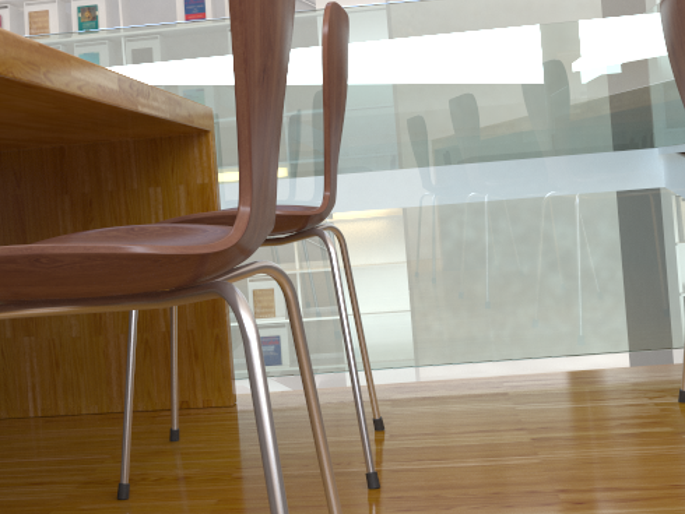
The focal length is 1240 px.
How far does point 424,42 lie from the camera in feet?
8.54

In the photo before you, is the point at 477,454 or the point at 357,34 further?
the point at 357,34

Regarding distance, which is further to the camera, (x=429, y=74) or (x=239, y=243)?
(x=429, y=74)

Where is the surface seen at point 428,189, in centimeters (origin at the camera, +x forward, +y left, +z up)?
(262, -18, 14)

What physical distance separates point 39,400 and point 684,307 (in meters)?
1.34

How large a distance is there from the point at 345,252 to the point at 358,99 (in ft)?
1.97

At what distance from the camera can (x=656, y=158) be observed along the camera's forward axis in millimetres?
2634

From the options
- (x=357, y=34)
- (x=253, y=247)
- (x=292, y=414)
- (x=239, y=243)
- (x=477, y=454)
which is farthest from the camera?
(x=357, y=34)

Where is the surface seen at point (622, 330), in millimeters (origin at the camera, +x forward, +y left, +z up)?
(2651, -575, -150)

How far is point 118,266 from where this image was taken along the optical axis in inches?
31.9

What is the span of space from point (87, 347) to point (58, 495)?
2.31ft

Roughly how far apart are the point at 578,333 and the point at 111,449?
1.03 metres

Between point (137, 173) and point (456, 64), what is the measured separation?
70 centimetres

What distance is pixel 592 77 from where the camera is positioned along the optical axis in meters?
2.62

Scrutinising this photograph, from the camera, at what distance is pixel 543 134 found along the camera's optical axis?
8.61 ft

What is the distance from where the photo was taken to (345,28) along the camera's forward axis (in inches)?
74.0

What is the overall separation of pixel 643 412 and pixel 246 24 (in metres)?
1.53

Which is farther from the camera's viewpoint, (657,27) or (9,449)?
(657,27)

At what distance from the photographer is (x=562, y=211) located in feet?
8.64

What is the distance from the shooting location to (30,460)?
6.88ft

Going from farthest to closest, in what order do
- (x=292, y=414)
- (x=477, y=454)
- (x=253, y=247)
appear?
(x=292, y=414) > (x=477, y=454) > (x=253, y=247)

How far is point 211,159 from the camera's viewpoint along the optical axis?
247cm

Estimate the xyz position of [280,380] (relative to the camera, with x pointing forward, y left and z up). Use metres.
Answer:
(9.81, 0.49, -0.97)
